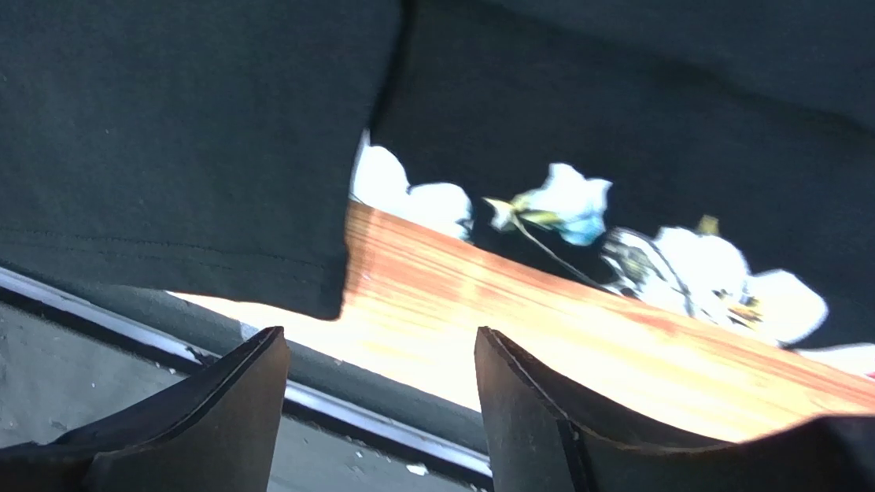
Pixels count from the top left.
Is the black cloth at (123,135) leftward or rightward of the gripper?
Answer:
left
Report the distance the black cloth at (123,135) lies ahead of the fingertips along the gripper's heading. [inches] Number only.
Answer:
2.3
